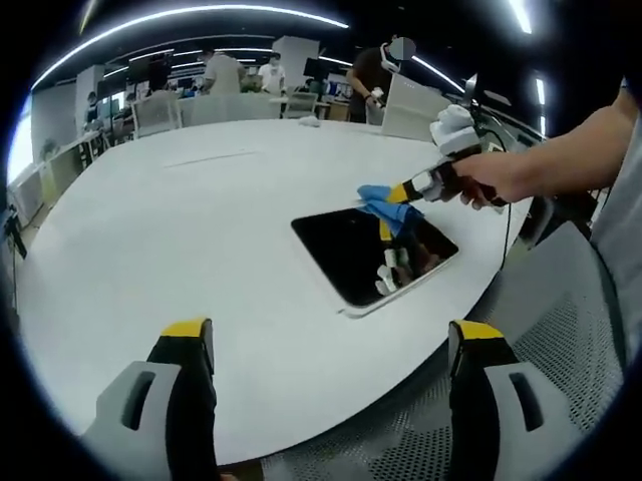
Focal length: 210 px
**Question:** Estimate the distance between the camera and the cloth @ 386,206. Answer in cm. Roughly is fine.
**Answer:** 34 centimeters.

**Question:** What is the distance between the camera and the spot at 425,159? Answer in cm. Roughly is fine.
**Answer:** 86 centimeters.

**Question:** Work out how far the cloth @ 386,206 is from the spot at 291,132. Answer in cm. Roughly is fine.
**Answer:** 66 centimeters.

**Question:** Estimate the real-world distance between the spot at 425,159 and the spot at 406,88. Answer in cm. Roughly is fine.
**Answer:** 52 centimeters.

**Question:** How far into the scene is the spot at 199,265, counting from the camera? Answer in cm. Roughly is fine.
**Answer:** 23 centimeters.

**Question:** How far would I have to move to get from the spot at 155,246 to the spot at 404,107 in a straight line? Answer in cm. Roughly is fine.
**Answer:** 133 centimeters.

